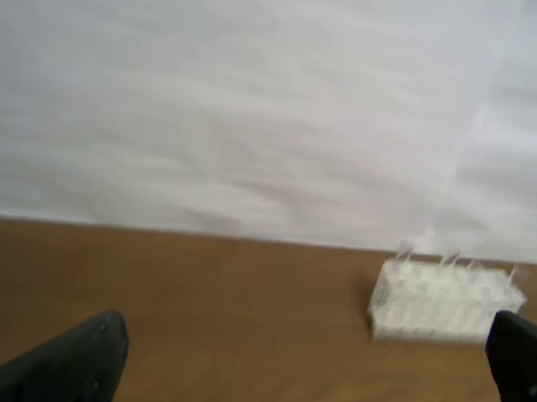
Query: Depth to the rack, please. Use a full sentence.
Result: In camera coordinates, the rack has a depth of 46.6 cm.
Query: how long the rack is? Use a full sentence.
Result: Judging from the image, the rack is about 19.5 cm long.
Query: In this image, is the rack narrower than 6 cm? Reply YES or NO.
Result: NO
